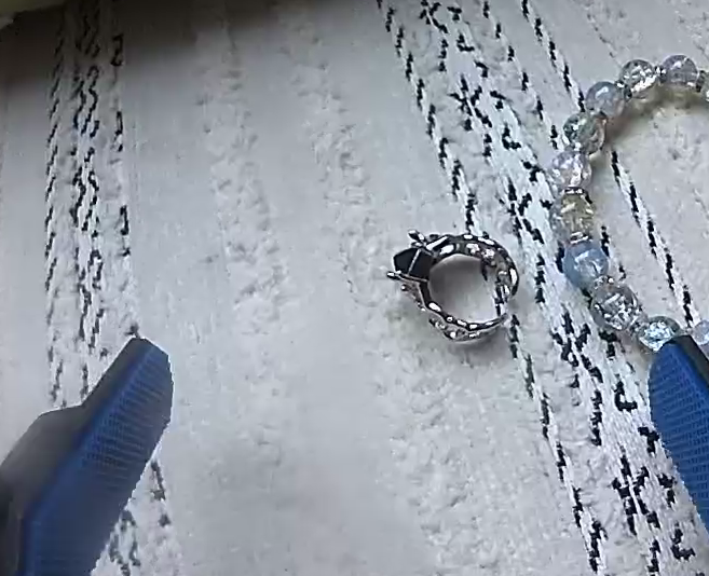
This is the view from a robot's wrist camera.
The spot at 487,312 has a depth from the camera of 14.1cm.
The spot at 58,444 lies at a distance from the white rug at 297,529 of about 5.9cm.
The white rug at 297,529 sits 13.1cm from the camera.
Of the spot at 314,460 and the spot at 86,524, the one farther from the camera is the spot at 314,460.
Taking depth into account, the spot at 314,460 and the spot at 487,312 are 4.8cm apart.
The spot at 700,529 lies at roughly 11.5cm from the camera.
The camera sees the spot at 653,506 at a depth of 11.9cm.
